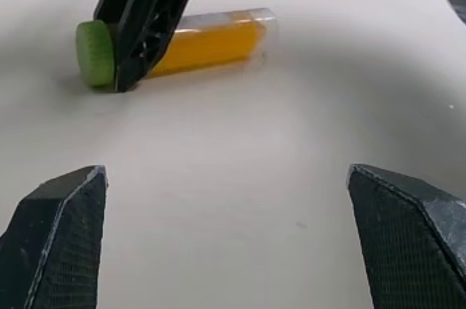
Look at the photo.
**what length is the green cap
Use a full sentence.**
Tip to tip, the green cap measures about 35 millimetres.

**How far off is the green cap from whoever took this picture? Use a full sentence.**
The green cap appears at a camera distance of 260 millimetres.

